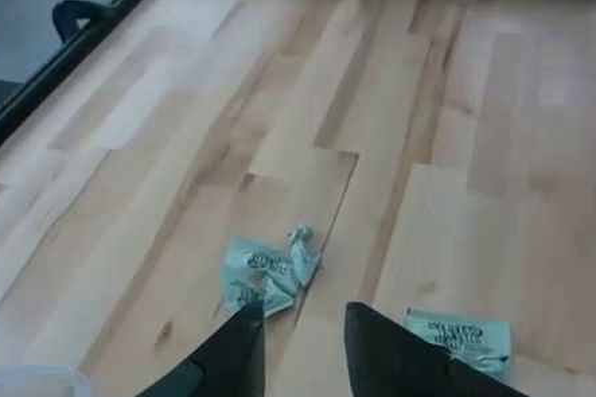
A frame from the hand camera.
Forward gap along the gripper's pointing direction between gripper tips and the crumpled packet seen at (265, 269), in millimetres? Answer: I'd say 185 mm.
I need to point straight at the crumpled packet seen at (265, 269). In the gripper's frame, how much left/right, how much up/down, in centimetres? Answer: You'd move 1.1 cm left and 6.5 cm down.
